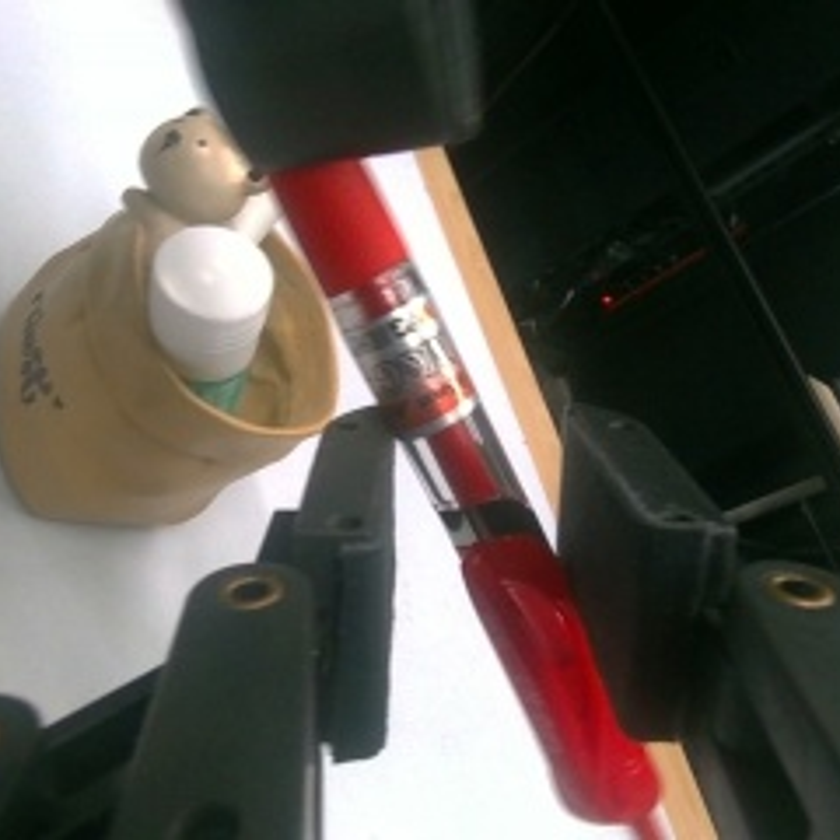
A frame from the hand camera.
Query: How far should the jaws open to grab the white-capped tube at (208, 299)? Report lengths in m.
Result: I'd estimate 0.026 m.
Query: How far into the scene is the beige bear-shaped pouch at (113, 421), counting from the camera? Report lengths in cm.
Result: About 18.5 cm.
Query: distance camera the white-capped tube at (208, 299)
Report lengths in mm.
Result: 158 mm.
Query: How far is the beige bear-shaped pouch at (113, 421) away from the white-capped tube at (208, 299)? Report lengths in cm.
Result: 4.7 cm or so.
